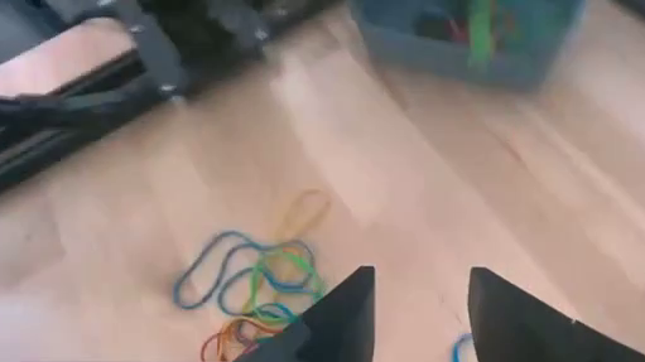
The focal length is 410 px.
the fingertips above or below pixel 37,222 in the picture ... below
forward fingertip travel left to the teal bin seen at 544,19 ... 34.9 cm
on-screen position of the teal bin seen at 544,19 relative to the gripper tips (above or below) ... above
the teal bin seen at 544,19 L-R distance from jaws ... right by 14.7 cm
